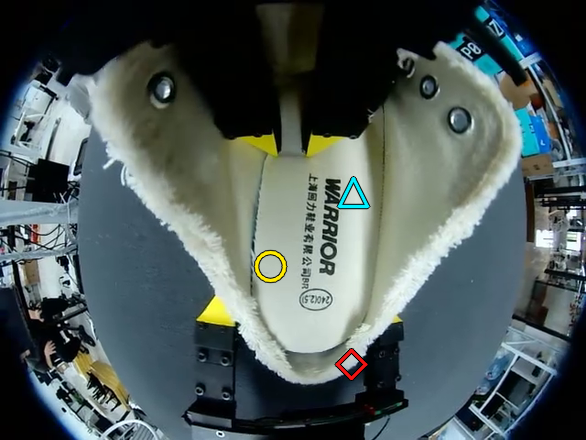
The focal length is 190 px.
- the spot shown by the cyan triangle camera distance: 10 centimetres.
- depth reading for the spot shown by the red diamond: 8 centimetres.
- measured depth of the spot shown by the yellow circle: 9 centimetres.
